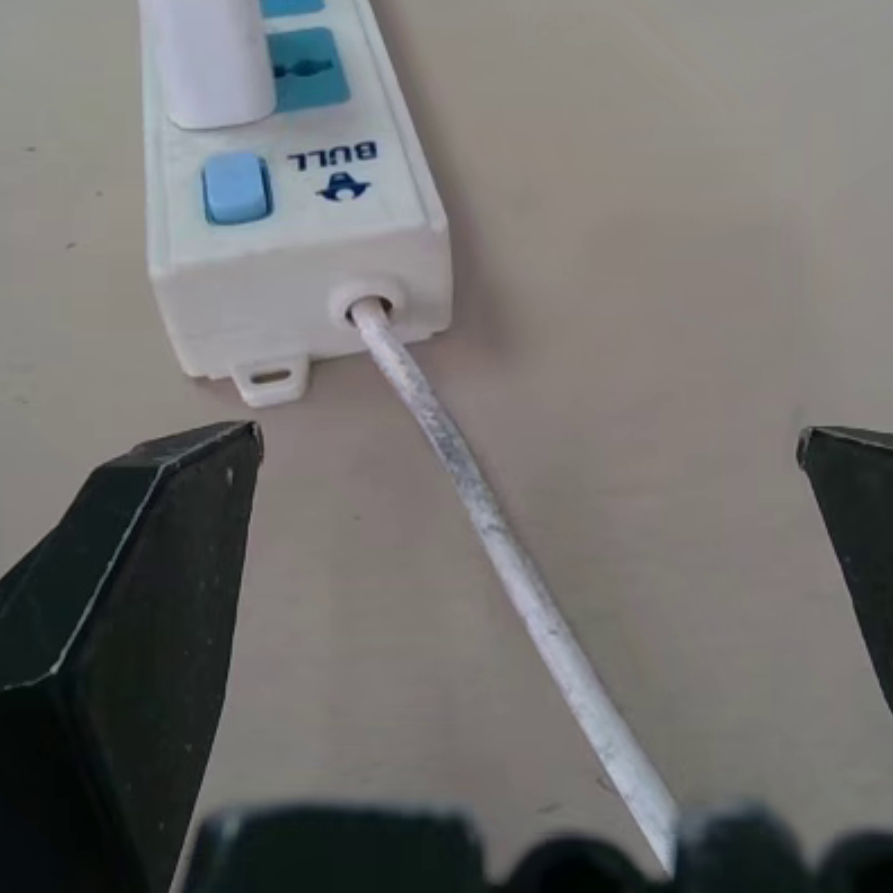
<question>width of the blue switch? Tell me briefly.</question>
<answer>The blue switch: about 1.3 centimetres.</answer>
